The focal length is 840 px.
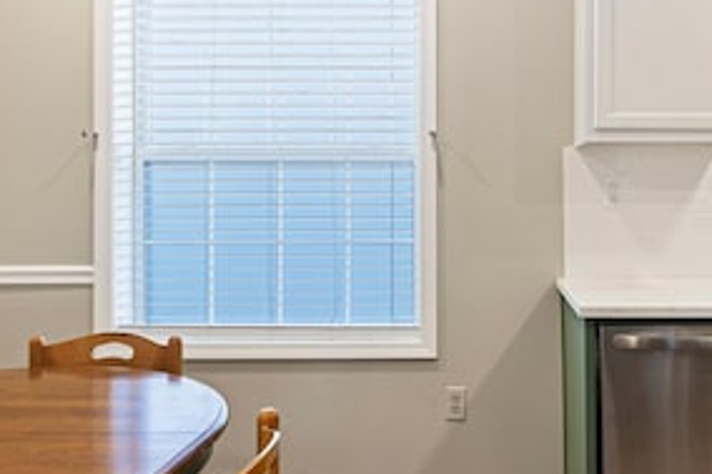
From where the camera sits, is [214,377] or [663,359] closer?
[663,359]

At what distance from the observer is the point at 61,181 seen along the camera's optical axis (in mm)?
3304

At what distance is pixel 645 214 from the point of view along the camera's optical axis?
2992 mm

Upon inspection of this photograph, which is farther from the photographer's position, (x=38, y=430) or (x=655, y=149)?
(x=655, y=149)

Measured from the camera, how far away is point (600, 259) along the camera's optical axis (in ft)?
9.91

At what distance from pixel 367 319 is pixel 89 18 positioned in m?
1.51

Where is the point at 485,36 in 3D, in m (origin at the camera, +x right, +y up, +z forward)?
(0.48, 0.74, 3.03)

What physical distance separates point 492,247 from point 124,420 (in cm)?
164

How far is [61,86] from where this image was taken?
3275 millimetres

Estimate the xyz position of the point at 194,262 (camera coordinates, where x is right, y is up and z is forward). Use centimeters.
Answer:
(-58, -9, 327)

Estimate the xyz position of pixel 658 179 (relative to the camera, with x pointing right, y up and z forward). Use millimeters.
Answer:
(1111, 211, 2977)

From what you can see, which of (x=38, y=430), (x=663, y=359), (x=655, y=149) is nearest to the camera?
(x=38, y=430)

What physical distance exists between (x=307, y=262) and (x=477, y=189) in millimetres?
690

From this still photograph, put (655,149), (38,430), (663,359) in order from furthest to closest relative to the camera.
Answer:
1. (655,149)
2. (663,359)
3. (38,430)

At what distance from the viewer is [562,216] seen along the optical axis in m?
3.04

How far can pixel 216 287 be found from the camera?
128 inches

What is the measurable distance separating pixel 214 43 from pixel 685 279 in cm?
194

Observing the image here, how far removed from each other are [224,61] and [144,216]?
25.7 inches

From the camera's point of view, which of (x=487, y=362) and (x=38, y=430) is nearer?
(x=38, y=430)

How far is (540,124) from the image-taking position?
3.03 metres

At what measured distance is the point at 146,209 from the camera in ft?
10.8

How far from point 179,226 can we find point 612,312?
1.68 meters

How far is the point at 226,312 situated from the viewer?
3.26 metres
